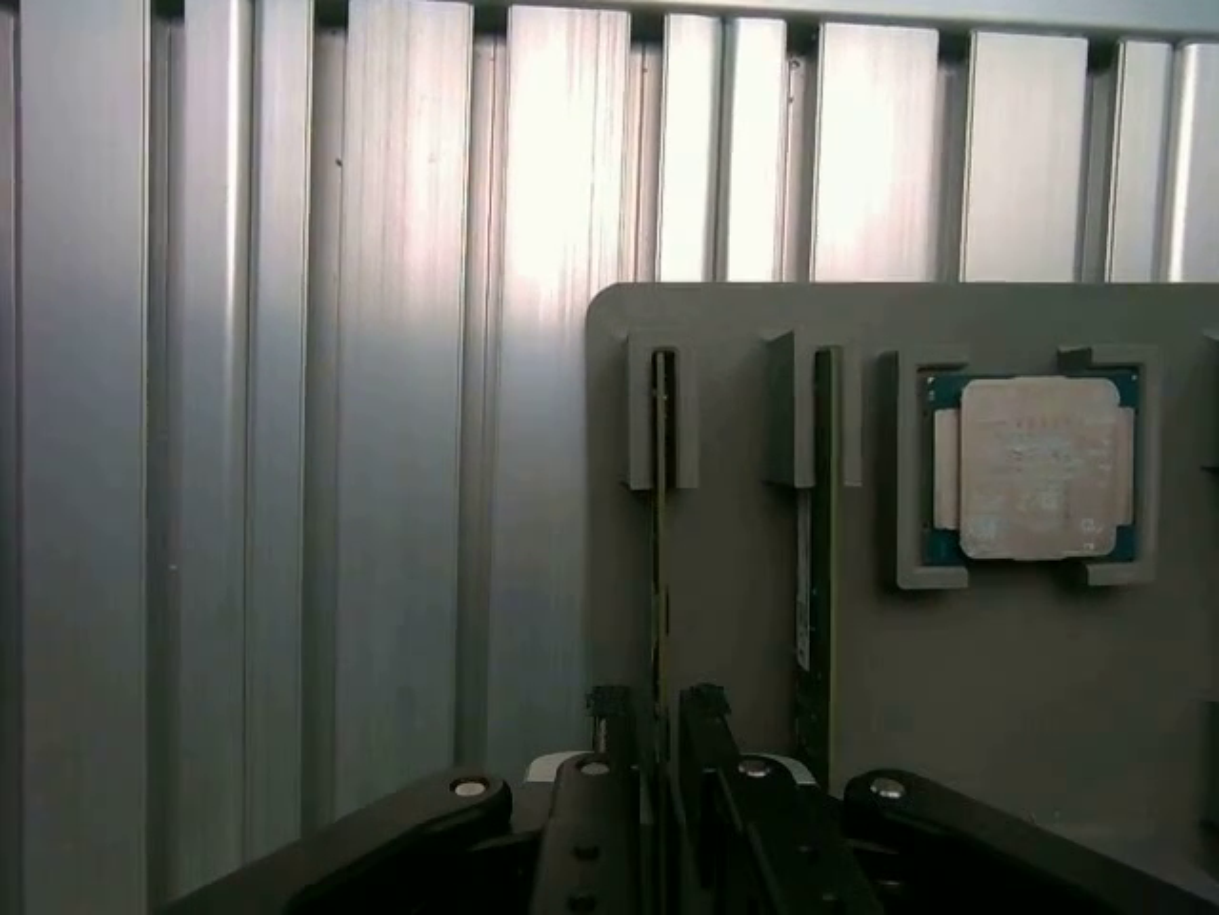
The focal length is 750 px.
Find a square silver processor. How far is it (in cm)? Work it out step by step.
Location: (1048, 448)
Opposite edges: (1045, 378), (1045, 559)
Size in the image = 559 − 378 = 181 px
Actual size ≈ 4.3 cm
Distance = focal length × actual size / size in the image = 750 × 4.3 / 181 = 17.8 cm
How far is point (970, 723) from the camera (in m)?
0.191
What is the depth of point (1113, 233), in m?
0.196
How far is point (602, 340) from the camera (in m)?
0.186
